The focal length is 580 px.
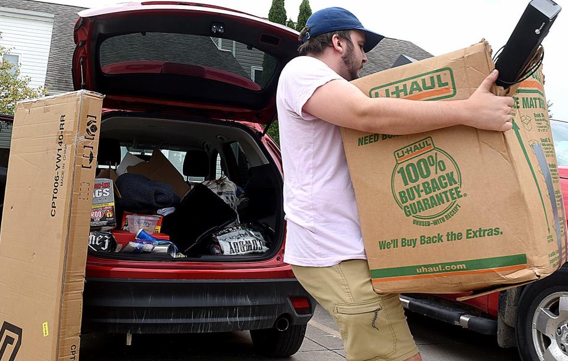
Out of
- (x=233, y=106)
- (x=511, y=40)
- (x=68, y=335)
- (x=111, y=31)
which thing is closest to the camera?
(x=511, y=40)

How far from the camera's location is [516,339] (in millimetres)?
3507

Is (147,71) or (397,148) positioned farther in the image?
(147,71)

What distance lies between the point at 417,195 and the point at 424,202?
1.3 inches

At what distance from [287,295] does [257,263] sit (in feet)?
0.83

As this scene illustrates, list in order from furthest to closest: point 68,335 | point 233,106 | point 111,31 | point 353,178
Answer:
point 233,106
point 111,31
point 68,335
point 353,178

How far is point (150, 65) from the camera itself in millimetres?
3710

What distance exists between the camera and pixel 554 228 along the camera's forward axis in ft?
5.87

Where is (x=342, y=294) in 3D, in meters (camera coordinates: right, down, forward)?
(0.19, 0.38, 1.92)

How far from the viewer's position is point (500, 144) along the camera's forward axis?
169cm

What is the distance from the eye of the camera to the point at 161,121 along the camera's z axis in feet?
13.5

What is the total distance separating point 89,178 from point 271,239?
5.02ft

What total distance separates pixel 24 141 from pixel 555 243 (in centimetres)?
257

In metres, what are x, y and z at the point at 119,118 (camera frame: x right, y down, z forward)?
(-1.11, -0.42, 3.85)

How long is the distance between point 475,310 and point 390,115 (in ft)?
8.29

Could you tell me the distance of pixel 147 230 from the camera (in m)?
3.82

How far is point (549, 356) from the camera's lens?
327cm

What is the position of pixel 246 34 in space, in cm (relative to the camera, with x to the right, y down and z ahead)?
(-22, -86, 339)

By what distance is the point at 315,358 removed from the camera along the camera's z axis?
408cm

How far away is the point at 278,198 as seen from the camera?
12.7 ft

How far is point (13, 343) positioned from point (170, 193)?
1.61 meters

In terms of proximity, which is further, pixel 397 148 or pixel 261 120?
pixel 261 120

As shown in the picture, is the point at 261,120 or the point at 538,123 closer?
the point at 538,123
